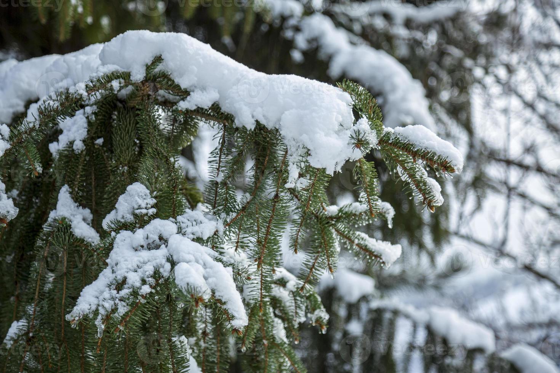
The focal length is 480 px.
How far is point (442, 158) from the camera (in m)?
0.609
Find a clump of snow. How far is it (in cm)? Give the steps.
Position in the image: (152, 262)
Opposite edges: (83, 290), (229, 268)
Size in pixels = √((229 − 83)² + (290 − 268)²) = 148 px
Physical size ≈ 18.0 cm
Depth = focal length × physical size ÷ size in pixels = 480 × 18.0 ÷ 148 = 58.4 cm
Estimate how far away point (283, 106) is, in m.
0.660
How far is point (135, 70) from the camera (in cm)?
70.6
